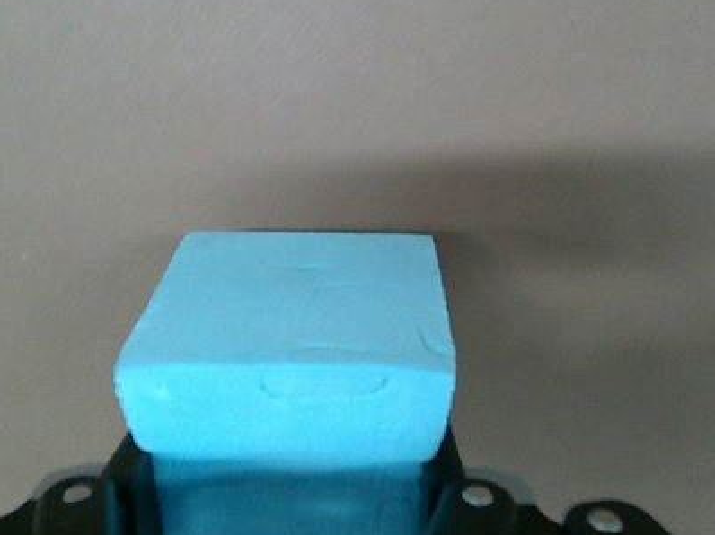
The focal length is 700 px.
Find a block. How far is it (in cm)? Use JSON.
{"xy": [282, 349], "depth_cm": 12.2}
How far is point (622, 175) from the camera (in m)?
0.170
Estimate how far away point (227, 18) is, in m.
0.168
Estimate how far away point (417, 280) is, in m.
0.148
